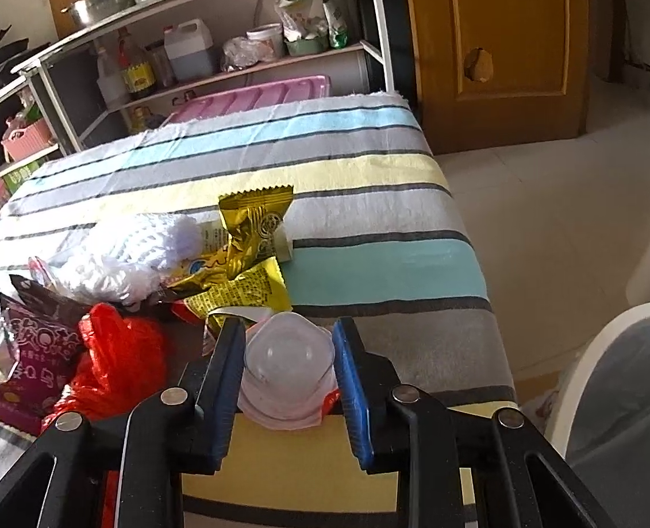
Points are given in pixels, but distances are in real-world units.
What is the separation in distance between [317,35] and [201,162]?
94.9 cm

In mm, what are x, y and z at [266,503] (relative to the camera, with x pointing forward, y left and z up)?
(118, 20, -97)

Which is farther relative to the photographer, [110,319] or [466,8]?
[466,8]

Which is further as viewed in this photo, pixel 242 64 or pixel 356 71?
pixel 356 71

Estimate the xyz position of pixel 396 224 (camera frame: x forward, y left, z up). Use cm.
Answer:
(22.0, -4.6, 2.4)

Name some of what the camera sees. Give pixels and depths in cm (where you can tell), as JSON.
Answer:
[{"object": "clear plastic cup", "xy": [287, 361]}, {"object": "pink tray", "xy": [253, 99], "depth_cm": 97.9}, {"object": "red bag", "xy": [120, 354], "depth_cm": 12.1}]

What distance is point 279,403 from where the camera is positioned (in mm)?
132

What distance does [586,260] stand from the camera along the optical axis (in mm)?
788

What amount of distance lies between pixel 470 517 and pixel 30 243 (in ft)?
1.399

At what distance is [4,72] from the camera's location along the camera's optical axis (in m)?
0.645

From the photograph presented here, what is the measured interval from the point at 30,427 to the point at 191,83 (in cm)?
123.5

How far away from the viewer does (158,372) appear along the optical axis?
0.480ft

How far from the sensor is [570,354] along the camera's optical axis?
0.635m

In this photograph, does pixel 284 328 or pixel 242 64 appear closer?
pixel 284 328

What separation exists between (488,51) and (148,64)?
118.2cm

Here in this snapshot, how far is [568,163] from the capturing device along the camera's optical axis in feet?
3.551

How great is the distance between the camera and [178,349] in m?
0.176

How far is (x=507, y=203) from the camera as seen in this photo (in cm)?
98.4
